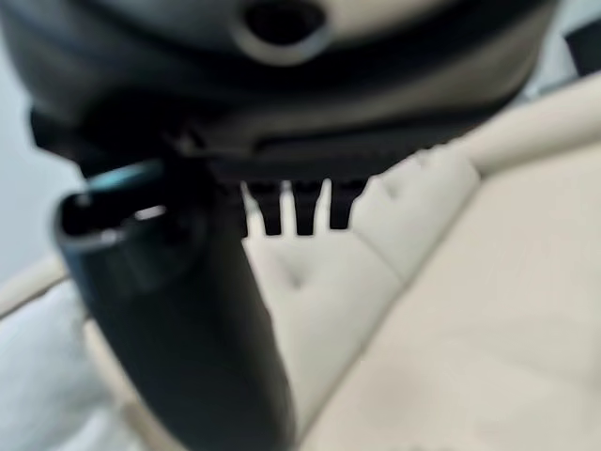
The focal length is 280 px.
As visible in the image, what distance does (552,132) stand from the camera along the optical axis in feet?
2.694

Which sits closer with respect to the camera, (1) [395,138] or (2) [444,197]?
(1) [395,138]

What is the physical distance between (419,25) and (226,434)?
4.58 inches

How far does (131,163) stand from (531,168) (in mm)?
1046

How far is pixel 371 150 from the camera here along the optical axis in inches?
2.48

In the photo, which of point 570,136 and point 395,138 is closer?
point 395,138

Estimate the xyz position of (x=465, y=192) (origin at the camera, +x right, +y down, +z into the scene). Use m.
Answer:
(0.489, -0.126, 0.840)

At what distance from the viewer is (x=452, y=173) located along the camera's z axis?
0.856 metres

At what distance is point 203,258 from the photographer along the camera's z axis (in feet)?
0.222

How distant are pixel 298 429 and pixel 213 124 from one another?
48.8 cm

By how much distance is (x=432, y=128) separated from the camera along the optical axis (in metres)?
0.061

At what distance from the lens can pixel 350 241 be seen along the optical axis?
0.648 meters

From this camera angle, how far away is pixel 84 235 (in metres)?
0.061

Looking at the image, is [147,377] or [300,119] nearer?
[300,119]

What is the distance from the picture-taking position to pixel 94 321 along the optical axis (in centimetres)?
6.9

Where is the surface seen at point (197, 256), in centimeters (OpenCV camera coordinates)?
(-2.4, 0.5, 6.6)

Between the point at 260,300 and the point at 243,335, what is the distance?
0.039 ft

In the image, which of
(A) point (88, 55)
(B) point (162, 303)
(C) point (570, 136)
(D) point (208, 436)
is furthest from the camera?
(C) point (570, 136)

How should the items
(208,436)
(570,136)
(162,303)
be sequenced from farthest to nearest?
(570,136), (208,436), (162,303)

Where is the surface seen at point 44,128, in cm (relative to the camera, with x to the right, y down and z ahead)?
(-5.0, -2.1, 5.5)

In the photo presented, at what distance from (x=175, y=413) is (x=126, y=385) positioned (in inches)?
13.44

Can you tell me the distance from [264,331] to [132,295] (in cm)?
4.1

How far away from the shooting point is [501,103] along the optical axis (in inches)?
2.41
